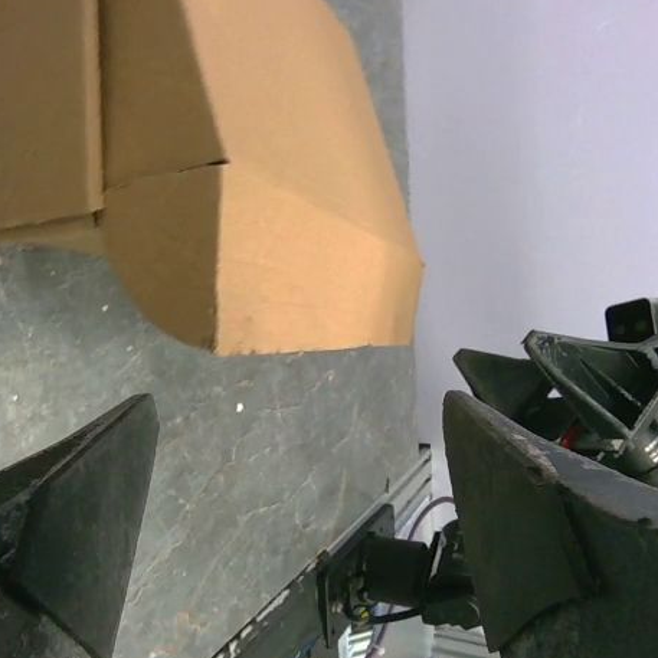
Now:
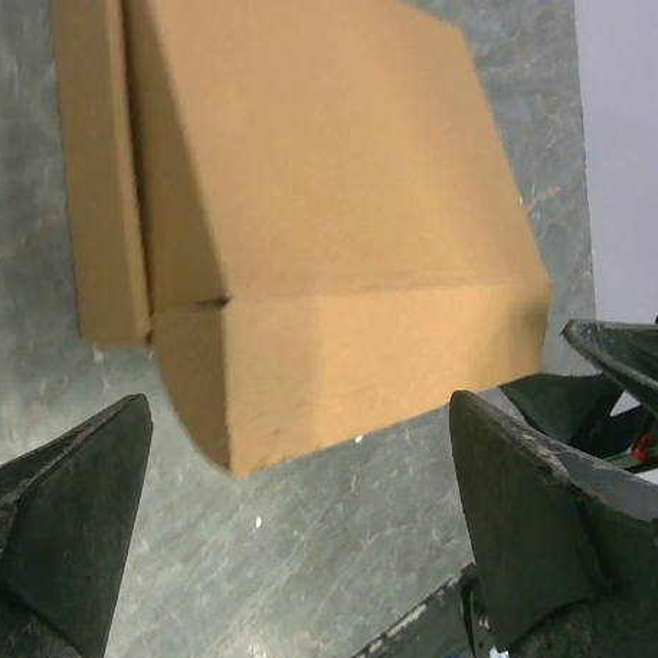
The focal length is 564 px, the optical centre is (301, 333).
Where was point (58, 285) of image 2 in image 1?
out of view
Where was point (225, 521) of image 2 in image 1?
hidden
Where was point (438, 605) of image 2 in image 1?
[298, 590]
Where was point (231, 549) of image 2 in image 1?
hidden
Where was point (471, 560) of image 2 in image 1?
[326, 547]
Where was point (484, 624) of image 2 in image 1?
[337, 611]
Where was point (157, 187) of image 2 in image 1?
[130, 50]
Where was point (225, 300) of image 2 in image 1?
[222, 161]
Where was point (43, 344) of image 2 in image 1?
out of view
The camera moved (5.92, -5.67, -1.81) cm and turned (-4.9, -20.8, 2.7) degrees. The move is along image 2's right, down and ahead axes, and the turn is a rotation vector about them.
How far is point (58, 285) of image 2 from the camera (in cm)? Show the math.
Match in image 1: out of view, so can't triangulate
Estimated depth ≈ 25.4 cm
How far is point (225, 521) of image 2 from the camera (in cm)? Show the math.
Match in image 1: hidden, so can't triangulate
Estimated depth ≈ 31.6 cm
